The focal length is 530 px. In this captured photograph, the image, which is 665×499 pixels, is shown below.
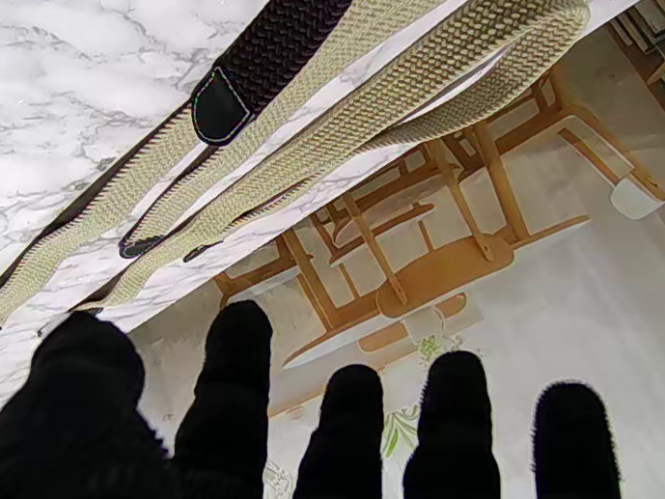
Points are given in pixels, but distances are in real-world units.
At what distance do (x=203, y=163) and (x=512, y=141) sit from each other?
0.455 meters

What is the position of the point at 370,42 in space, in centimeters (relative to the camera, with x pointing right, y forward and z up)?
(2.1, 29.8, 11.3)

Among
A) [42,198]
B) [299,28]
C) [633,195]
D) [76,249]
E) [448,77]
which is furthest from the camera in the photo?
[633,195]

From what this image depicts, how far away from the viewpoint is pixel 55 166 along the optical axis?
0.285 meters

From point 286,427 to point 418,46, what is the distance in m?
0.525

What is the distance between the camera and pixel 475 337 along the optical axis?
0.640 meters

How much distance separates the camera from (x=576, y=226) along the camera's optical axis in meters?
0.630

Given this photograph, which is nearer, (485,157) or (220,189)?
(220,189)

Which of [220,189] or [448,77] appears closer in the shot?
[448,77]

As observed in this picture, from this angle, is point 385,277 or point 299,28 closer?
point 299,28

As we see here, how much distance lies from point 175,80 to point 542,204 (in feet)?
1.663

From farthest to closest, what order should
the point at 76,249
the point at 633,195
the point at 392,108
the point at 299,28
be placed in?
the point at 633,195 → the point at 76,249 → the point at 392,108 → the point at 299,28

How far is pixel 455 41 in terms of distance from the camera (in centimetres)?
32.4

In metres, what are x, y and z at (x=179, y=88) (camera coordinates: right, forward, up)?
(-0.078, 0.271, 0.081)

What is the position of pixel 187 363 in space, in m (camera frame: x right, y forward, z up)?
(-0.216, 0.772, -0.170)

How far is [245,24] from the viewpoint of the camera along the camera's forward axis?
25.2 centimetres

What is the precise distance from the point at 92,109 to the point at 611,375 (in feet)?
1.894

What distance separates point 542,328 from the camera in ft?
2.027

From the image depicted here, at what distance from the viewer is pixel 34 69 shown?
21.8 centimetres

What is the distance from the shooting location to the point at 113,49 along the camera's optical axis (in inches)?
9.00

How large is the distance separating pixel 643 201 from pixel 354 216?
338 mm

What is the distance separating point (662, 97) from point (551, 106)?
0.119 m

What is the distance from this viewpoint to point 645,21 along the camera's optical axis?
64.8cm
